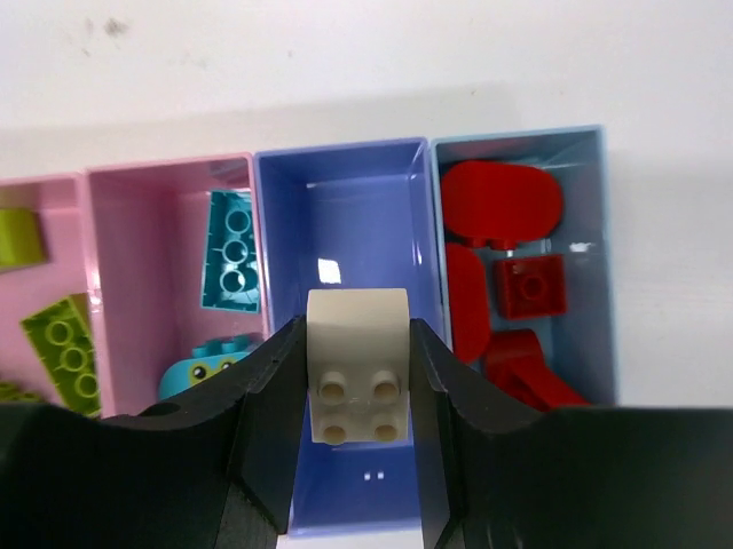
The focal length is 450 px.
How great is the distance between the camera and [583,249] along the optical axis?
21.3 centimetres

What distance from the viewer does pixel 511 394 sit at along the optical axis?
0.22m

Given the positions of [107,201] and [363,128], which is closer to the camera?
[107,201]

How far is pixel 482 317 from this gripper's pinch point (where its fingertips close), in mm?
100

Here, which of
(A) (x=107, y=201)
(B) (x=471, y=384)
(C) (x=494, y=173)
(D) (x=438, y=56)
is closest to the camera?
(B) (x=471, y=384)

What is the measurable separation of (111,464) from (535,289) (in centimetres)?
22.5

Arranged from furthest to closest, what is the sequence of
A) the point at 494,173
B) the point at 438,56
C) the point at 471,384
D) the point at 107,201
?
the point at 438,56 > the point at 494,173 > the point at 107,201 > the point at 471,384

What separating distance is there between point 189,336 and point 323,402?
0.15 m

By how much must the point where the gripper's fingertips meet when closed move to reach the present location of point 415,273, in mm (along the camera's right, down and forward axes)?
(28, -18, 110)

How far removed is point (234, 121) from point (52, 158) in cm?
11.0

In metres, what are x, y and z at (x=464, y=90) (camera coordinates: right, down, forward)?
(0.051, -0.105, 0.260)

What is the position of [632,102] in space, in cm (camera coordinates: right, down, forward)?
(15.0, -9.9, 26.0)

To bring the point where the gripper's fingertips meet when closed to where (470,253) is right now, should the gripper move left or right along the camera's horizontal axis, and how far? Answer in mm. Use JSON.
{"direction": "right", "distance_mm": 53}

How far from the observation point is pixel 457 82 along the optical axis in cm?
26.0

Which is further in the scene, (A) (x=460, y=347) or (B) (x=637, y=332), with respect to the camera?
(B) (x=637, y=332)

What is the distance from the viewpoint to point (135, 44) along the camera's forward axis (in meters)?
0.26

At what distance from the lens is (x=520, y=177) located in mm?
225

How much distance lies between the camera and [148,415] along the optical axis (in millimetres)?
71

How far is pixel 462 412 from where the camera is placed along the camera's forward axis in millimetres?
73

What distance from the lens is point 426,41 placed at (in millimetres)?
259

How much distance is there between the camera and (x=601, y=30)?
25.9 centimetres

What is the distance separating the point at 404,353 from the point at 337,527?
4.05 inches

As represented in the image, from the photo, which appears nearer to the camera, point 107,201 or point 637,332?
point 107,201

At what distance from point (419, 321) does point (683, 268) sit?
0.21 m

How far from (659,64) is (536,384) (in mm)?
203

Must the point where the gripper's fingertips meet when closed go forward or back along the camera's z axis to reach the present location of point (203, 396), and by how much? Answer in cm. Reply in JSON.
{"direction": "back", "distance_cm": 6.6}

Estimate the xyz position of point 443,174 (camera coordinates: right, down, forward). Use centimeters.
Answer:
(3.5, -5.0, 23.2)
